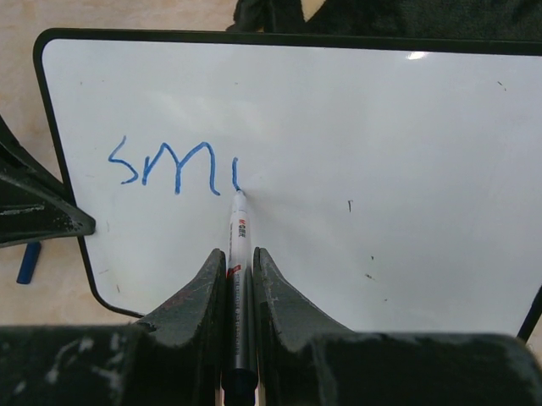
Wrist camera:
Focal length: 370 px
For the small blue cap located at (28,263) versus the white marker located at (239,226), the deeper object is the small blue cap.
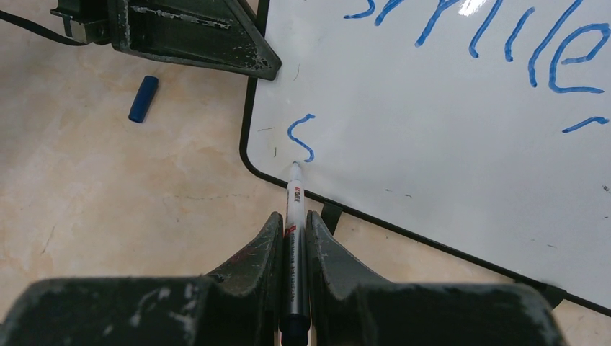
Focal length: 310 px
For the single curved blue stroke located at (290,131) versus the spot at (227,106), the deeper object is the spot at (227,106).
